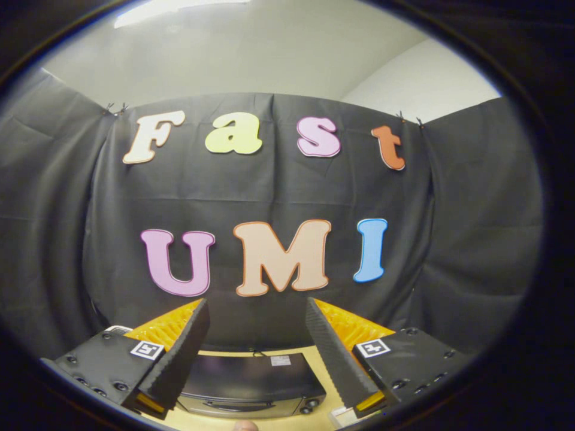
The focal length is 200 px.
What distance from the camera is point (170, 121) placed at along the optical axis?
2.241ft

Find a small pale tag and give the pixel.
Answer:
(281,360)

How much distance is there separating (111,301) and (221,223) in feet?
2.31

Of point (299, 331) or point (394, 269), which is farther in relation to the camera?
point (394, 269)

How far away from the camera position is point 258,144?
2.430 ft

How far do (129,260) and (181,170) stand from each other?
47.4cm

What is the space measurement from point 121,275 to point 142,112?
0.91m

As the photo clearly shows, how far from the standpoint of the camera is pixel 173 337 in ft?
0.23

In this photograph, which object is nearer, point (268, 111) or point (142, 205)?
point (142, 205)

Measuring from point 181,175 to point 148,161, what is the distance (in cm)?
19.4

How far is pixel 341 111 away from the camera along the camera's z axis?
2.808 feet

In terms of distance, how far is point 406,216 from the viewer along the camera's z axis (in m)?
0.87

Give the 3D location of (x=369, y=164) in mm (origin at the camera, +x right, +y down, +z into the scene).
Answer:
(391, -271, 838)

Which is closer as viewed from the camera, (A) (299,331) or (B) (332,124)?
(A) (299,331)

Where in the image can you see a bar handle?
[236,408]

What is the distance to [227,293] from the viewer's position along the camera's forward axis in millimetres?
642

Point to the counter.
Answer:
(321, 364)

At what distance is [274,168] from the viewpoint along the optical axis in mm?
729

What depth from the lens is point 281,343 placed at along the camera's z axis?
661 millimetres

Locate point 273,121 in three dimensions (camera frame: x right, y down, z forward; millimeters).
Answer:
(-48, -466, 761)
